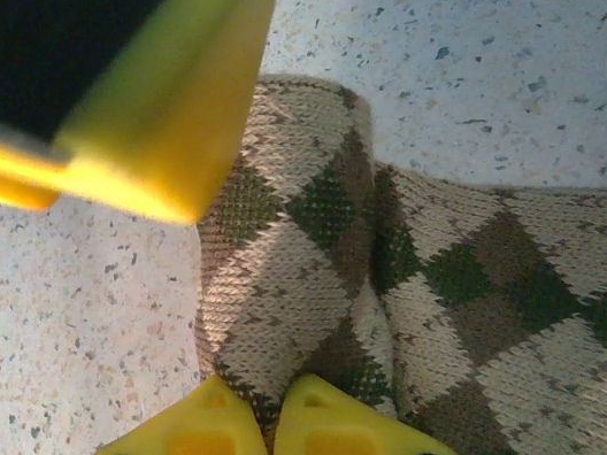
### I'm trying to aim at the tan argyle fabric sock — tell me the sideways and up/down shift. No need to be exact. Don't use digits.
four centimetres right, two centimetres up

